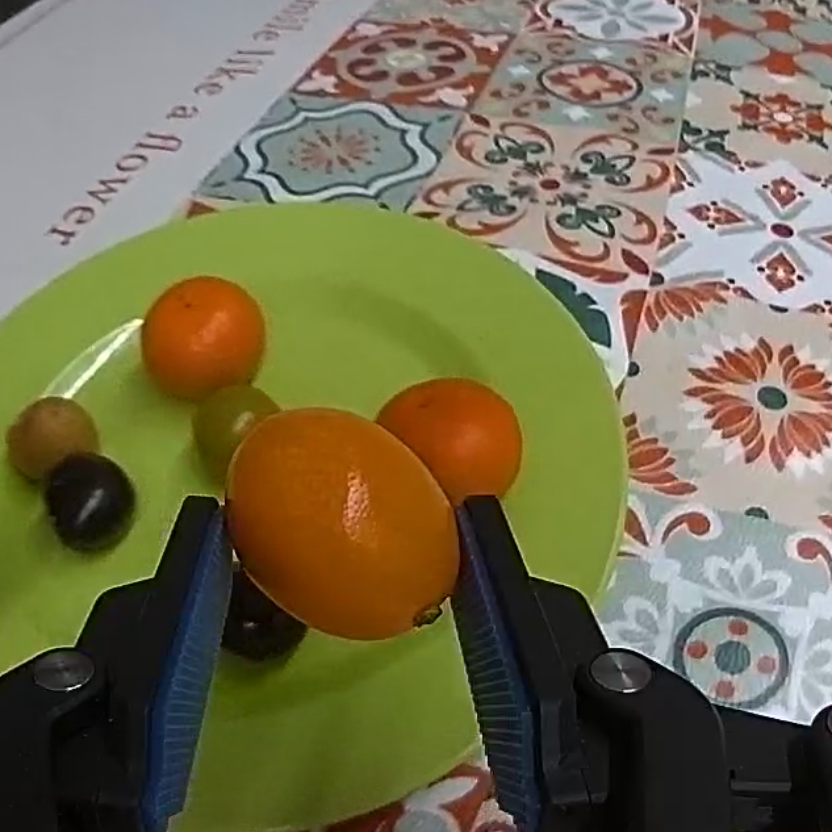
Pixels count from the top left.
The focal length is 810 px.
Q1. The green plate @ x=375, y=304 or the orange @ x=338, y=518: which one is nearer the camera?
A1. The orange.

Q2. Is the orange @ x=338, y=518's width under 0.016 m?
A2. No.

